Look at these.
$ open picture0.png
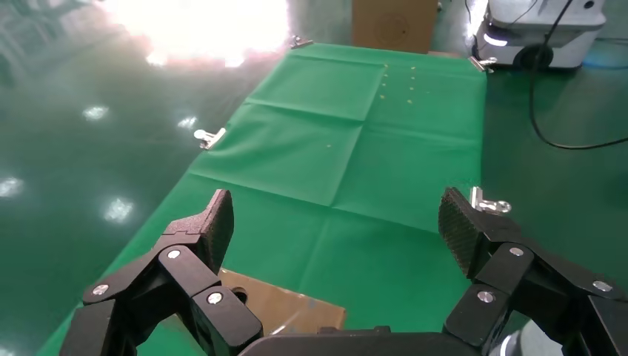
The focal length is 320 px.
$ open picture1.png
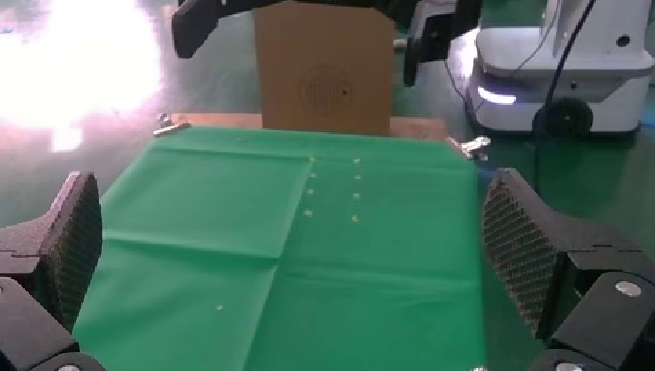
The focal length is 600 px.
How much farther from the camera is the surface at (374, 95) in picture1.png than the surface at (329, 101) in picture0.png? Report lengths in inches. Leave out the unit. 44.8
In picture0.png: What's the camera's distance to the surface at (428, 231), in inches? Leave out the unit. 23.7
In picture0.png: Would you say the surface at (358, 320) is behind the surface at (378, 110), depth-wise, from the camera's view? no
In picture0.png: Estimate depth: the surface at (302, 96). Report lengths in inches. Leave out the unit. 35.0
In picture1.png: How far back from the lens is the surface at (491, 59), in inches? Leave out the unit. 99.9
